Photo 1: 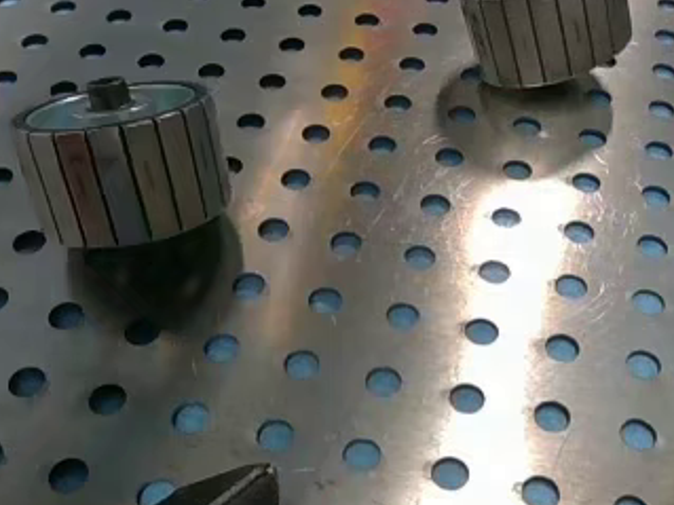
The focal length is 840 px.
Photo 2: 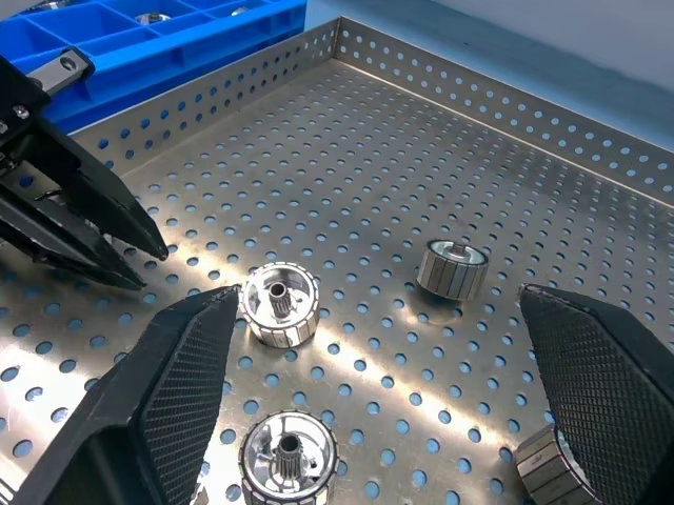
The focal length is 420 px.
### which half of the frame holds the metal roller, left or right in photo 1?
left

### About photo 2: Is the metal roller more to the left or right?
right

